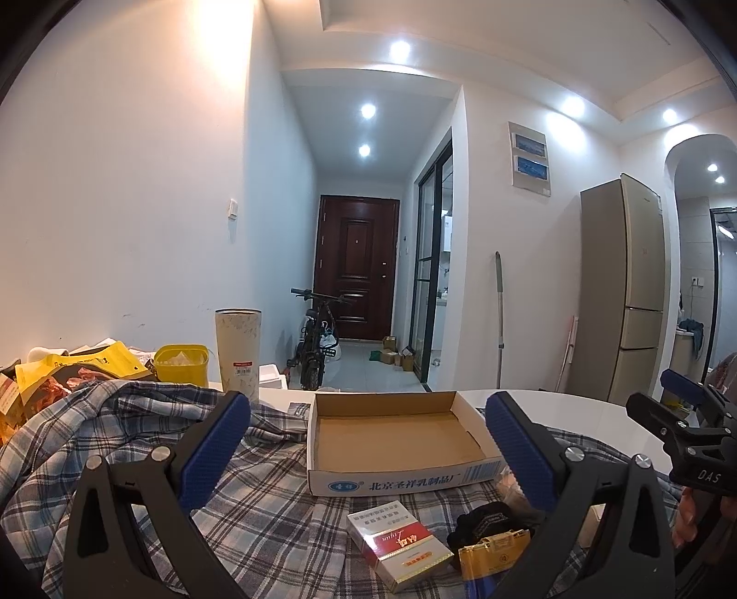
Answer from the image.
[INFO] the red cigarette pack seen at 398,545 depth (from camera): 6.7 inches
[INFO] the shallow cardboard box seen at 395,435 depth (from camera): 15.0 inches
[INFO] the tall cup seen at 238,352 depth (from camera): 16.6 inches
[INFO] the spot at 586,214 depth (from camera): 58.1 inches
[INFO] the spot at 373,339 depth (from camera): 170.3 inches
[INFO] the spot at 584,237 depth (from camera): 59.8 inches
